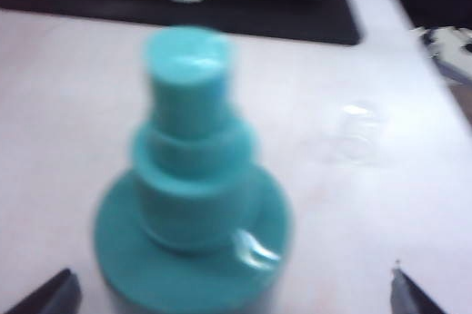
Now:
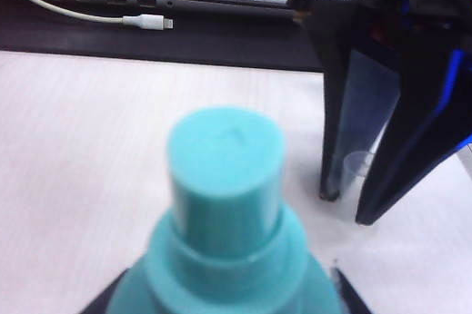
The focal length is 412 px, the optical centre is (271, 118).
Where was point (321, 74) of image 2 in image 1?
[339, 46]
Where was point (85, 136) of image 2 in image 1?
[126, 88]
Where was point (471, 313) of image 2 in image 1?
[464, 248]
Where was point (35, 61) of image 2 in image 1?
[81, 25]
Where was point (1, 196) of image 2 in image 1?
[57, 132]
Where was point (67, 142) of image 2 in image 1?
[111, 93]
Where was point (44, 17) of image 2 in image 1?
out of view
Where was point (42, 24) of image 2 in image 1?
out of view
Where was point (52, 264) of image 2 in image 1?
[101, 186]
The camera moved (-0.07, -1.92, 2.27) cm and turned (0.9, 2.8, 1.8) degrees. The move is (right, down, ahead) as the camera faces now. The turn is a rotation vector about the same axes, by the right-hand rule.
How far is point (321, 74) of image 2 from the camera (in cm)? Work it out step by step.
Same point in image 1: (339, 46)
Lens distortion: small
Without the rotation = (339, 46) rotated by (-0.9, -2.8, -1.8) degrees = (316, 51)
Parallax in y = 51 - 74 = -23 px
Pixels from centre = 51 - 118 = -67 px
Depth = (focal length * move down - pixels from centre * move ahead) / parallax = (412 * (-1.92) - (-67) * 2.27) / (-23) = (-791.04 - (-152.09)) / (-23) = -638.95 / (-23) = 27.8 cm
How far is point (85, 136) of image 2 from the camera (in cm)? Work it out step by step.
Same point in image 1: (126, 88)
Lens distortion: small
Without the rotation = (126, 88) rotated by (-0.9, -2.8, -1.8) degrees = (102, 99)
Parallax in y = 99 - 136 = -37 px
Pixels from centre = 99 - 118 = -19 px
Depth = (focal length * move down - pixels from centre * move ahead) / parallax = (412 * (-1.92) - (-19) * 2.27) / (-37) = (-791.04 - (-43.13)) / (-37) = -747.91 / (-37) = 20.2 cm
